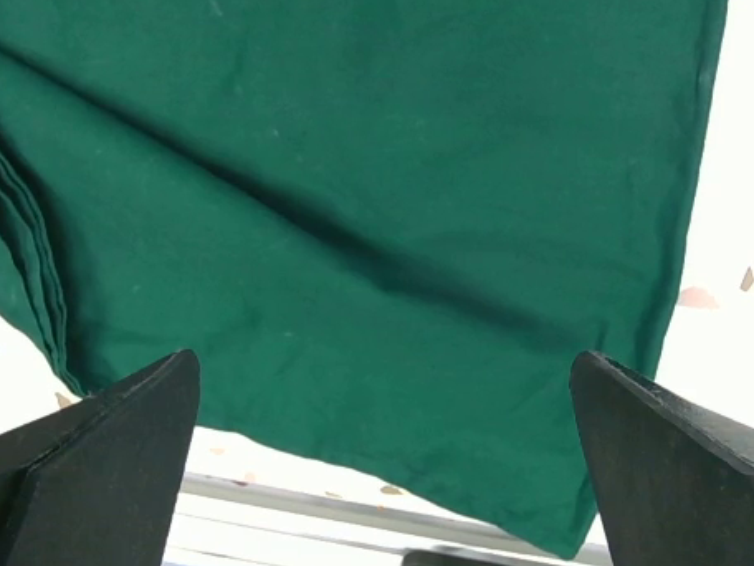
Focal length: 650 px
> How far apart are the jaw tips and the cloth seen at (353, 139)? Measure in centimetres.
The fingertips are 14.2 centimetres from the cloth seen at (353, 139).
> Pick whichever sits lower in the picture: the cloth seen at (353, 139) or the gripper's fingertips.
In the picture, the gripper's fingertips appear lower than the cloth seen at (353, 139).
